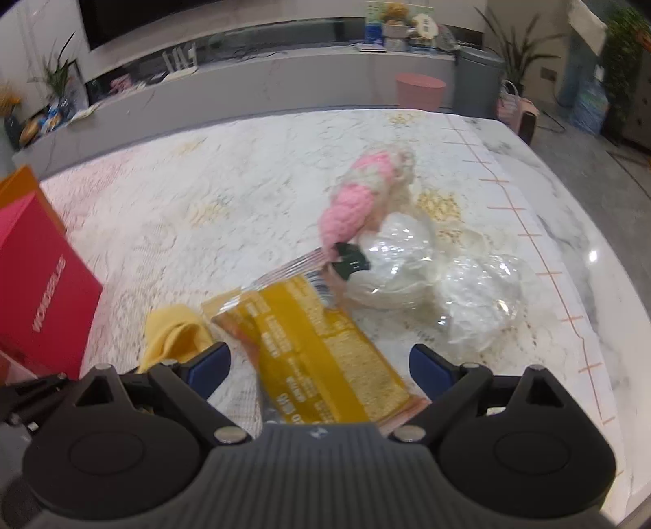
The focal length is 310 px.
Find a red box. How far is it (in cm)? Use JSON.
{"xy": [62, 309], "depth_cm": 17.2}
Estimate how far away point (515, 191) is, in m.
0.272
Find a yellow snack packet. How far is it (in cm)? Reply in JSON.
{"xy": [320, 370], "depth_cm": 14.2}
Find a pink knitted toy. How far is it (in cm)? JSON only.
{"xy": [374, 188], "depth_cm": 16.7}
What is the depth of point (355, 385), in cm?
14.0
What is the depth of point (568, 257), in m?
0.215
